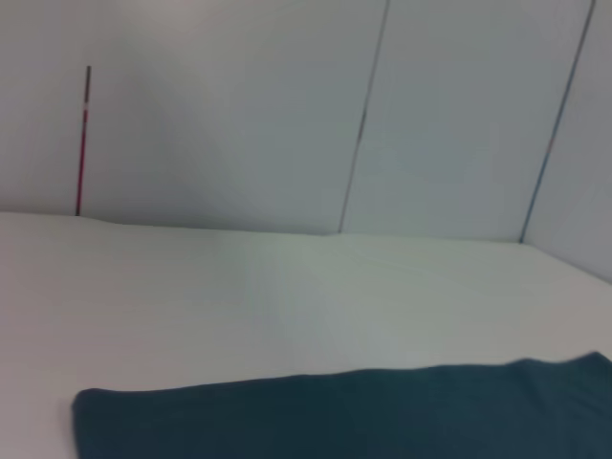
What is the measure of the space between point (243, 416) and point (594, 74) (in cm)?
84.6

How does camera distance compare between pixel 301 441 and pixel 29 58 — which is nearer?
pixel 301 441

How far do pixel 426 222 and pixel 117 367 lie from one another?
25.62 inches

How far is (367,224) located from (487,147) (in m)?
0.244

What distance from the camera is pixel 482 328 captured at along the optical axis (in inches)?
25.80

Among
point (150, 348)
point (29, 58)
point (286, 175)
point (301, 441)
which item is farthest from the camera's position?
point (286, 175)

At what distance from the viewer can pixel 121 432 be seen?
0.382 meters

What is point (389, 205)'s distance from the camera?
0.951 metres

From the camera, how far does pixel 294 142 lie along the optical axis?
0.864 m

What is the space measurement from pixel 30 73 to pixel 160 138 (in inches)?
6.82

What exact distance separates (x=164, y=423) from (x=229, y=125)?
1.678 ft

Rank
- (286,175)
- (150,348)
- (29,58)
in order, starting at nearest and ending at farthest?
(150,348) → (29,58) → (286,175)

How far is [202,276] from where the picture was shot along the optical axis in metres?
0.661

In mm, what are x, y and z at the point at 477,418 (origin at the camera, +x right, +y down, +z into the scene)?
(143, 149, 472)

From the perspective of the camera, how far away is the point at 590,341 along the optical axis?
2.220 feet

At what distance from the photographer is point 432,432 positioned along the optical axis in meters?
0.441

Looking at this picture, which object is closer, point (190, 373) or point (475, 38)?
point (190, 373)

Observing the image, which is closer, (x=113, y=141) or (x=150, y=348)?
(x=150, y=348)

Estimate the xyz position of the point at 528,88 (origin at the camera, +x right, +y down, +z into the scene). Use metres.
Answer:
(0.378, -0.240, 0.974)

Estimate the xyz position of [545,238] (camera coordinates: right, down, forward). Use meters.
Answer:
(0.435, 0.009, 1.040)

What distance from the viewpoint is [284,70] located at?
0.827 m

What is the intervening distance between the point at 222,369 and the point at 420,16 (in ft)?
2.071

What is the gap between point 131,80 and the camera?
0.766 metres
